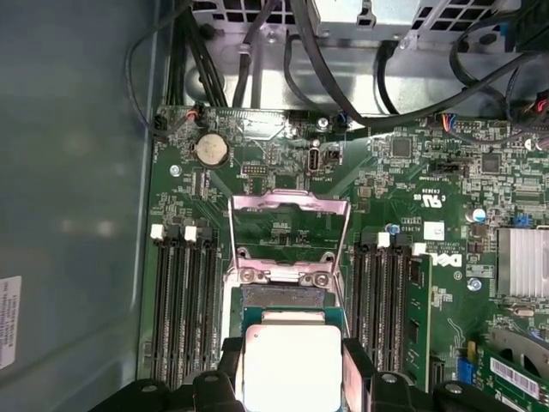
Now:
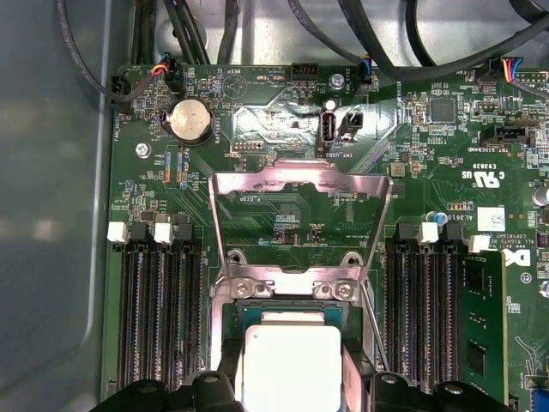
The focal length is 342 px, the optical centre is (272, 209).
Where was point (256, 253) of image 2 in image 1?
[258, 250]
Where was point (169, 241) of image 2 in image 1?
[195, 240]
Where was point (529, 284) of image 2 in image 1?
[460, 280]
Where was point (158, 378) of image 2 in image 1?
[182, 341]
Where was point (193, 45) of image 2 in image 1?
[214, 89]
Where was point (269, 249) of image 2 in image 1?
[268, 247]
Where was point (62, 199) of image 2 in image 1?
[121, 207]
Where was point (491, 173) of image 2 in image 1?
[436, 196]
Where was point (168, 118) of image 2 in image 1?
[195, 148]
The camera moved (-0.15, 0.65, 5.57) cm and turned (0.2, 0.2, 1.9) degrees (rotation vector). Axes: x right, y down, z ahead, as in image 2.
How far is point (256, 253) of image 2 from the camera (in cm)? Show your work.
Match in image 1: (258, 250)
Lens distortion: small
With the camera's turn undone = (258, 250) rotated by (-0.2, -0.2, -1.9) degrees = (258, 252)
Shift in x = 258 - 256 = 2 px, too small to triangulate
Estimated depth ≈ 16.2 cm
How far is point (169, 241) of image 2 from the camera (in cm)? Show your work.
Match in image 1: (195, 240)
Lens distortion: small
With the camera's turn undone = (195, 240) rotated by (-0.2, -0.2, -1.9) degrees = (195, 244)
Shift in x = 195 - 169 = 26 px
Pixels from centre = 195 - 272 = -77 px
Depth = (focal length × move right - pixels from centre × move ahead) / shift = (342 × (-0.15) - (-77) × 5.57) / 26 = (-51.3 - (-428.89)) / 26 = 377.59 / 26 = 14.5 cm
